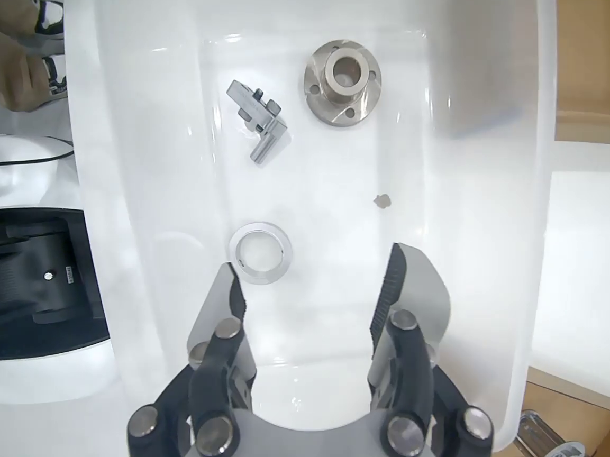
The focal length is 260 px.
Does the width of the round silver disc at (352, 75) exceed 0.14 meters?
nope
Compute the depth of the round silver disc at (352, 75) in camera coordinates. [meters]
0.170 meters
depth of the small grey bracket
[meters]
0.175 meters
